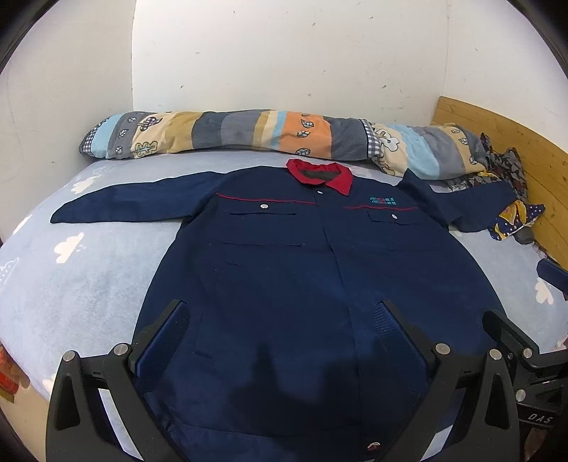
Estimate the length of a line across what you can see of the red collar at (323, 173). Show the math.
True size ≈ 18.3 cm
Edges: (286, 163), (352, 182)
Size in the image = √((352 - 286)² + (182 - 163)²) = 69 px
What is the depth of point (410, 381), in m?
0.061
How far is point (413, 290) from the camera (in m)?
0.267
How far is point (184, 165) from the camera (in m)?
0.605
